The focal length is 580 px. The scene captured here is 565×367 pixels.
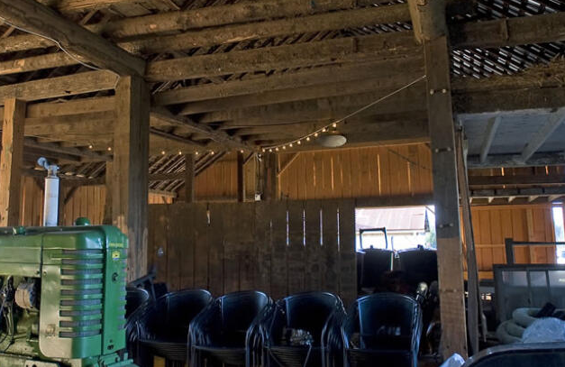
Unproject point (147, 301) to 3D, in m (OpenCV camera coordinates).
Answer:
(-1.40, 1.21, 5.97)

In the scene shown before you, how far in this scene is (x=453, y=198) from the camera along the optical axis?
489cm

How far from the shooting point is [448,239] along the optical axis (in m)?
4.90

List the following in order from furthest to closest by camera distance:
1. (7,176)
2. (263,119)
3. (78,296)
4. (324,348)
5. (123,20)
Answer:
1. (263,119)
2. (7,176)
3. (123,20)
4. (324,348)
5. (78,296)

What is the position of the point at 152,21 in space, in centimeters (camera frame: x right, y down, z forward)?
(-132, -164, 572)

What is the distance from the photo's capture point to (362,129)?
9.98 metres

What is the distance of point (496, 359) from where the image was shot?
2.87m

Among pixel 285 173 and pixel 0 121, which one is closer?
pixel 0 121

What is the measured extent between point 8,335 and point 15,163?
4.41m

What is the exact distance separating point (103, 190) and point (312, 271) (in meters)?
10.0

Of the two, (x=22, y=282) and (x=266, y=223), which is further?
(x=266, y=223)

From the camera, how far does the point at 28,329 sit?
3.37 meters

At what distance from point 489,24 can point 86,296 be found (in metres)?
4.16

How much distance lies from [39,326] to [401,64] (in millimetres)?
4610

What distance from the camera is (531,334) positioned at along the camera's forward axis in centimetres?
469

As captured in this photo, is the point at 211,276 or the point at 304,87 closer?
the point at 304,87

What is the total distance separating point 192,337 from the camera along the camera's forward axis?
17.2 ft

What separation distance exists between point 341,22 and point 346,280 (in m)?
4.50

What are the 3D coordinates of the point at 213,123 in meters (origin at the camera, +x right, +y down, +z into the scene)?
(-1.14, -0.98, 9.31)

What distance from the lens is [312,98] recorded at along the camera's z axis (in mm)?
8008

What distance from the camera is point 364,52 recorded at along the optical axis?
604 cm

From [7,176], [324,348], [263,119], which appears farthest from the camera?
[263,119]

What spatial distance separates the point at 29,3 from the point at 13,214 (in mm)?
3121
